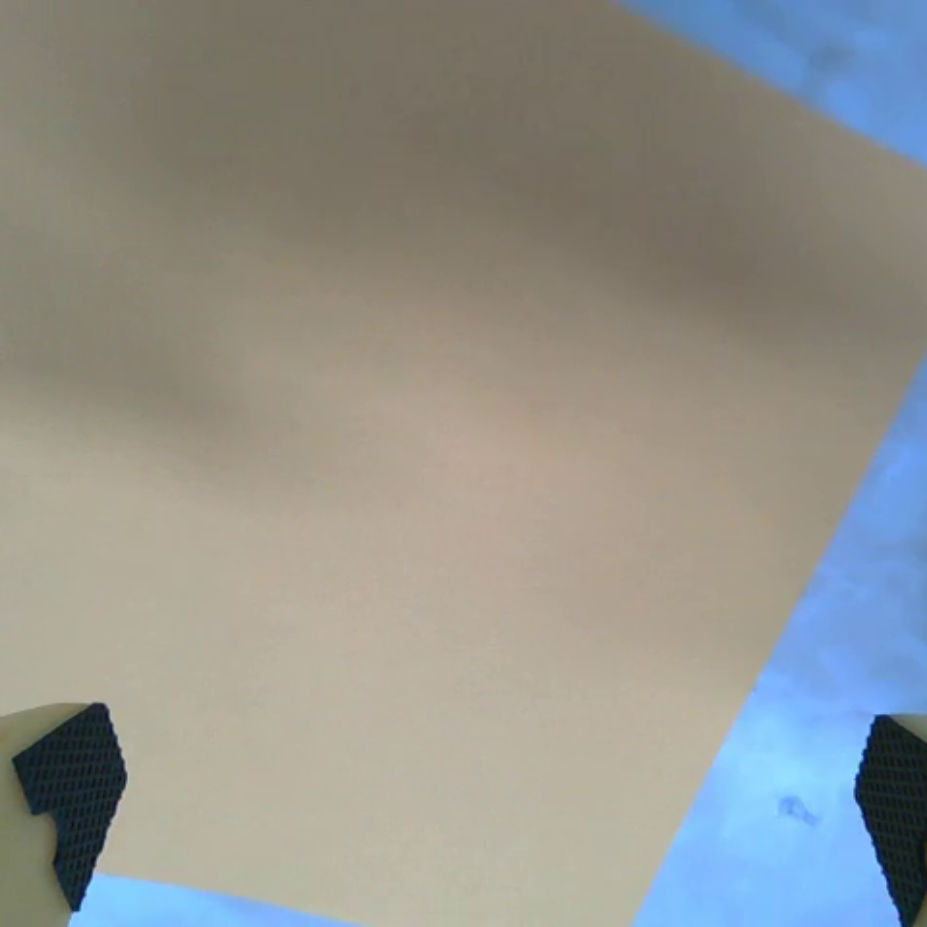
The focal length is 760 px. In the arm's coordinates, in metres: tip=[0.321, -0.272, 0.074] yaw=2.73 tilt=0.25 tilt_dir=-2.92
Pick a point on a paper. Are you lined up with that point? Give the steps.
Paper: at (391, 385)
Going straight down, the gripper lands at: (426, 549)
Gap right in the picture ≈ -0.006 m
Gap up in the picture ≈ 0.033 m
Picture right, in the arm's axes = (cos(yaw), sin(yaw)) = (cos(2.73), sin(2.73)) = (-0.916, 0.400)
Picture up, in the arm's axes = (-sin(yaw), cos(yaw)) = (-0.400, -0.916)
Move = gap right × picture right + gap up × picture up = -0.006 × (-0.916, 0.400) + 0.033 × (-0.400, -0.916) = (-0.008, -0.033) m
New position = tip + move = (0.321, -0.272) + (-0.008, -0.033) = (0.313, -0.305) m
Distance to move = √((-0.008)² + (-0.033)²) = 0.034 m
Lined up (within 0.02 m)? 0.034 ≥ 0.02, so no
